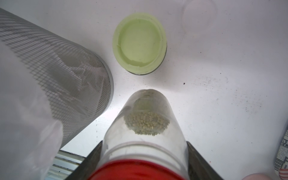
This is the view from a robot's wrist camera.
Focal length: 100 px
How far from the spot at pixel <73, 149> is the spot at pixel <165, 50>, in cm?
37.3 centimetres.

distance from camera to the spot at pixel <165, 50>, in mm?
146 millimetres.

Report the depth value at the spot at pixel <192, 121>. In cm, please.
25.9 centimetres.

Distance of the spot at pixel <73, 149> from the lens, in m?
0.311 metres.

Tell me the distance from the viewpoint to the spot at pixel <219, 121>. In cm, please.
25.1 centimetres.

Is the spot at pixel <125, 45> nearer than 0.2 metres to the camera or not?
Yep.

